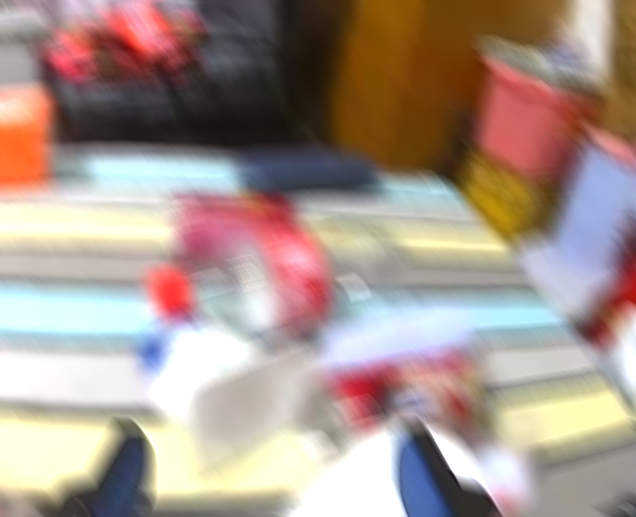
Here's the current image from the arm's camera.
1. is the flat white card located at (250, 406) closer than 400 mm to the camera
Yep
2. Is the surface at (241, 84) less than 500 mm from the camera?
Nope
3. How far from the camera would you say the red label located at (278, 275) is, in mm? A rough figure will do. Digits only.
265
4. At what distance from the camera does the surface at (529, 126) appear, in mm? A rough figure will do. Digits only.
958
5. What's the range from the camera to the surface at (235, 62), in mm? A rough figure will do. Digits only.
893
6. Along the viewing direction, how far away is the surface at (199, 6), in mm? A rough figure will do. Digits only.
1068
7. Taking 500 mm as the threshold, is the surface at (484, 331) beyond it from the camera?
Nope
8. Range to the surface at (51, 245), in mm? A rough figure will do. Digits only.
326
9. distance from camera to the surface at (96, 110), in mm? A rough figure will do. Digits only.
793
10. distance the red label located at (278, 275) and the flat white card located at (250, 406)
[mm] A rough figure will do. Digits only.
80
